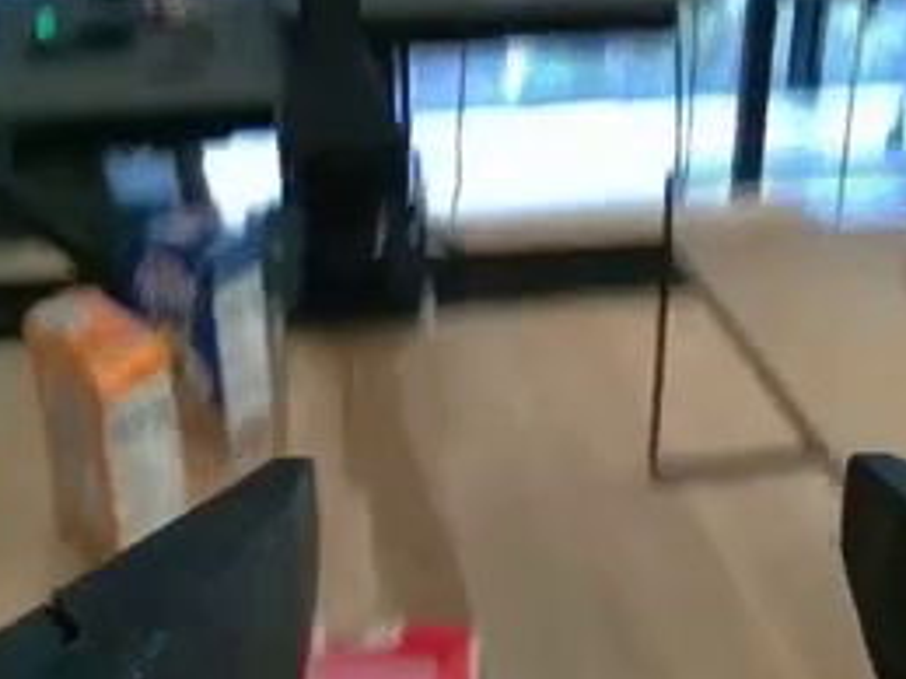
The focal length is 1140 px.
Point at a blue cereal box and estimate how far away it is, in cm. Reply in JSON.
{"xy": [197, 264], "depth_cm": 63.3}
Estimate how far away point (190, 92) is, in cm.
114.0
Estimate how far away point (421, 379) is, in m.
0.747
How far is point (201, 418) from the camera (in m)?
0.687
